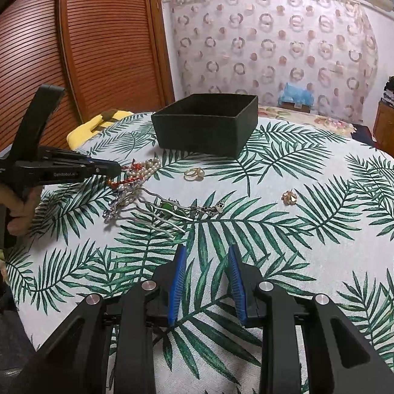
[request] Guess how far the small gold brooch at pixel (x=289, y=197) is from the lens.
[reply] 17 centimetres.
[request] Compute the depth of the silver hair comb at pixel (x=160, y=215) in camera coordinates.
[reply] 18 centimetres.
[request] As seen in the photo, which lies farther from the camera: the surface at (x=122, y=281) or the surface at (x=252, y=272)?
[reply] The surface at (x=122, y=281).
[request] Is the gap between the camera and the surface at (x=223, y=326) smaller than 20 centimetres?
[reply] Yes.
